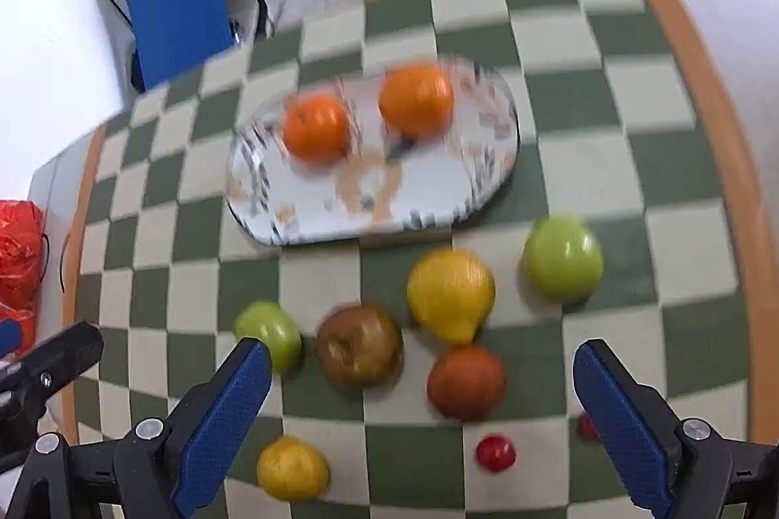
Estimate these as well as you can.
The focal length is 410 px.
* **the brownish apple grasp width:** 6 cm
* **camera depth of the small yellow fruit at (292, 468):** 26 cm
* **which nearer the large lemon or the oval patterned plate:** the large lemon
